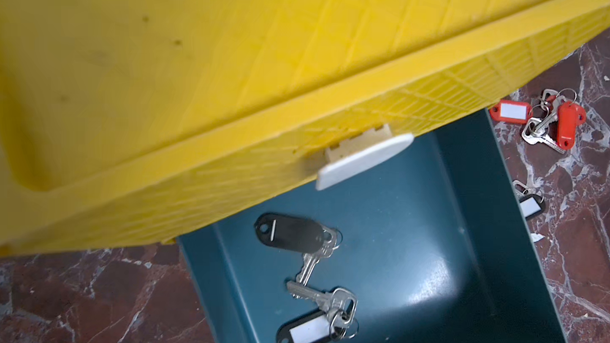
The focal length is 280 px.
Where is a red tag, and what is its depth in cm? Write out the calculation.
Location: (572, 116)
Edges: (570, 148), (572, 102)
Apparent span = √((572 - 570)² + (148 - 102)²) = 46 px
True span ≈ 4.8 cm
Depth = focal length · true span / apparent span = 280 · 4.8 / 46 = 29.2 cm
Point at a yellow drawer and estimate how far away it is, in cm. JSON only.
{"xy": [150, 91], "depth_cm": 6.7}
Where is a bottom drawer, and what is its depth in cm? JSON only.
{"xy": [437, 262], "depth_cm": 21.9}
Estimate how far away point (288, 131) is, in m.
0.066
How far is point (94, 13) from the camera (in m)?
0.067
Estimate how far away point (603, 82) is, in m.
0.329
